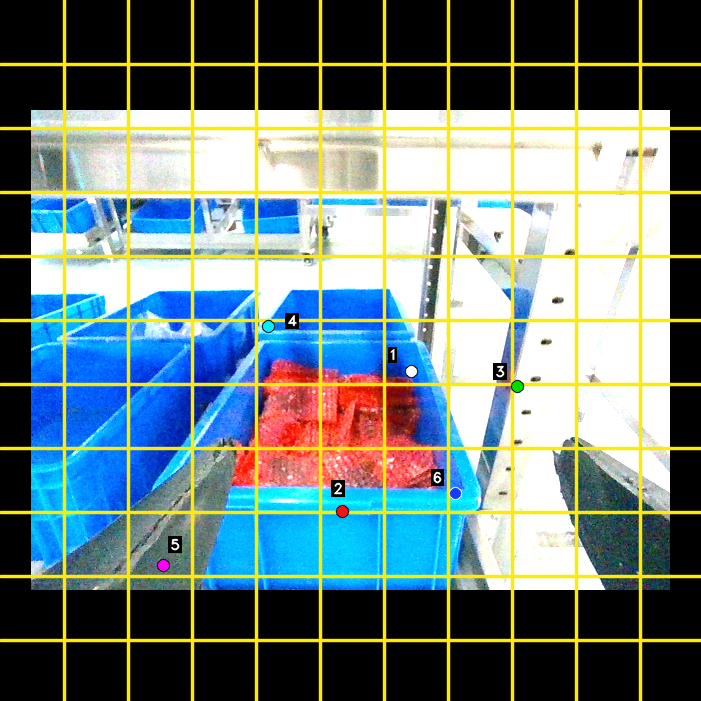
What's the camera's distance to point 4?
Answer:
Somewhere near 93.3cm.
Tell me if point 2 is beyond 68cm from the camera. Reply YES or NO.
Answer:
NO
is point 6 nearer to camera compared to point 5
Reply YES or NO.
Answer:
NO
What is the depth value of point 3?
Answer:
Looks like 47.1cm.
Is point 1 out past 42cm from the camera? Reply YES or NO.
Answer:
YES
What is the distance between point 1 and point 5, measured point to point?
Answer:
About 79.8cm apart.
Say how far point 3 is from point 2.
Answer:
It's about 24.8cm.
